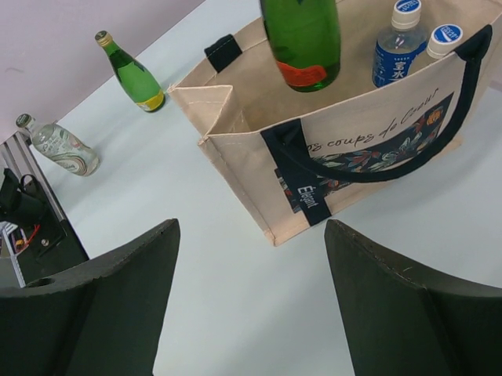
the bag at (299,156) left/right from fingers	right by 0.044m
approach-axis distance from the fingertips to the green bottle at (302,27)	0.196m
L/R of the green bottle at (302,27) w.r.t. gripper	right
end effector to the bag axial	0.132m
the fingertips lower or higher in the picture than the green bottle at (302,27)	lower
